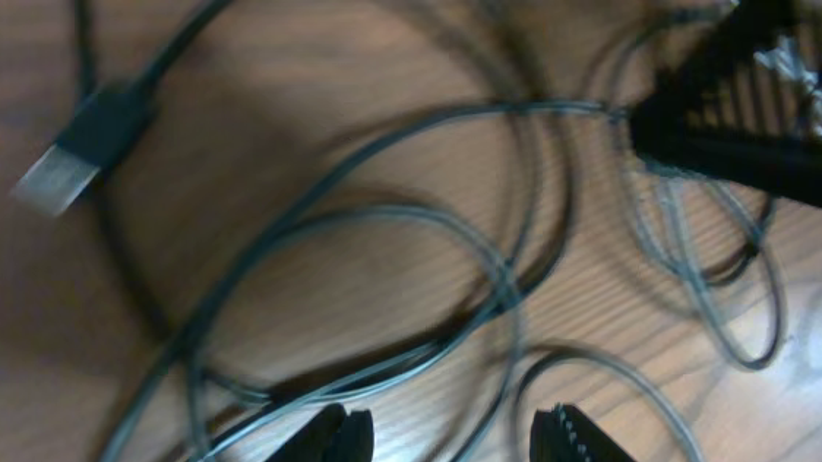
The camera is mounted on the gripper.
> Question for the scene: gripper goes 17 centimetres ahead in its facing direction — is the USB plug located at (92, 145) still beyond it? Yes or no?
no
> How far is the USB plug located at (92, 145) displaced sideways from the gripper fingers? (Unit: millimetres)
Just about 108 millimetres to the left.
